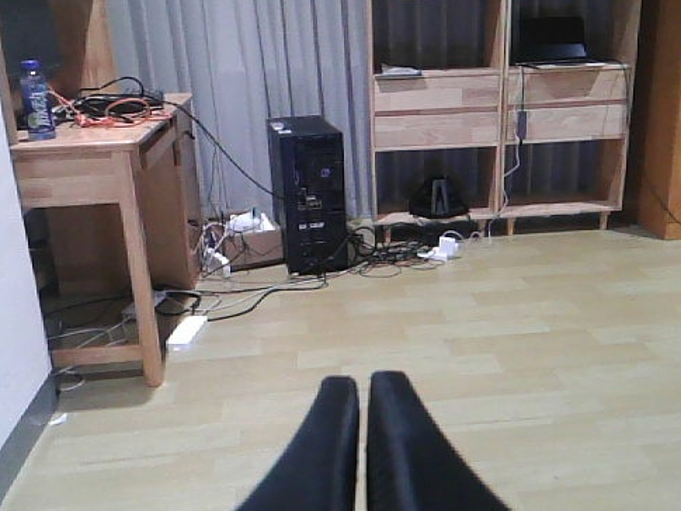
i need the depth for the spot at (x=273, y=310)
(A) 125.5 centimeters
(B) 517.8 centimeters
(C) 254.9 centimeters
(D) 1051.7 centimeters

(C) 254.9 centimeters

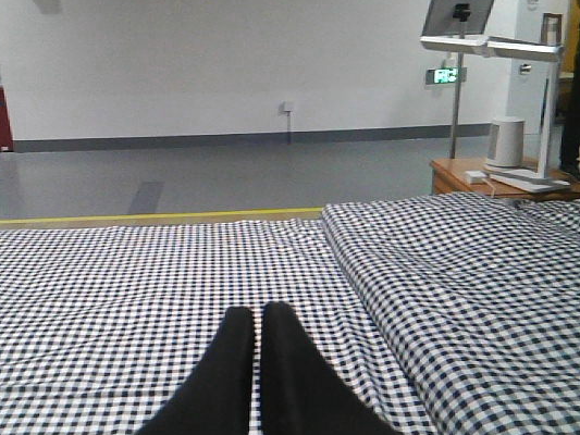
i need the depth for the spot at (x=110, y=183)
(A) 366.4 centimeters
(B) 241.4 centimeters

(A) 366.4 centimeters

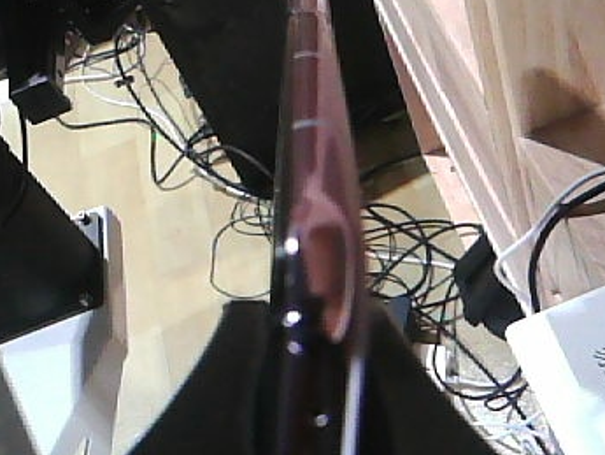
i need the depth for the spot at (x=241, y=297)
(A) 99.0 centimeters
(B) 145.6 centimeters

(B) 145.6 centimeters

